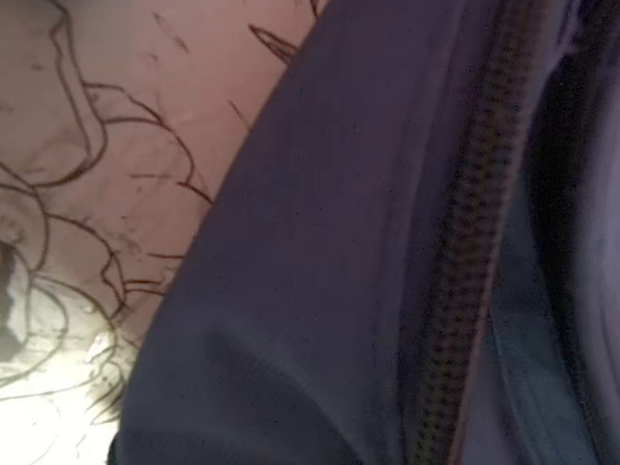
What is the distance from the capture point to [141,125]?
0.102m

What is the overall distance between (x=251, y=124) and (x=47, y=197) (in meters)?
0.039

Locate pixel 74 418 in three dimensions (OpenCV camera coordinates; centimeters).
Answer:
(-4.9, 3.8, 11.7)

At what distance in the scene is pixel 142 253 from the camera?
4.35 inches

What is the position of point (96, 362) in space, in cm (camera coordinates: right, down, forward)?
(-4.3, 2.6, 11.4)

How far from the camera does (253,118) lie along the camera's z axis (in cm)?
11.0

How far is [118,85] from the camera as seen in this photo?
98 mm

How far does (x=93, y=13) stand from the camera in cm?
9.3

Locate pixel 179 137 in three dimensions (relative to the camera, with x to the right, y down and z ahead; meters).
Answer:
(-0.024, -0.017, 0.106)

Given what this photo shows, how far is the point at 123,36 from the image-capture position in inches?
3.78

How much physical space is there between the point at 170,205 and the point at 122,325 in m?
0.027

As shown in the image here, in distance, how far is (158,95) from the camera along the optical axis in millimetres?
101

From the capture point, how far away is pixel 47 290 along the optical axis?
0.105 m

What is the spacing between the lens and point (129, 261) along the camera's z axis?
4.32 inches
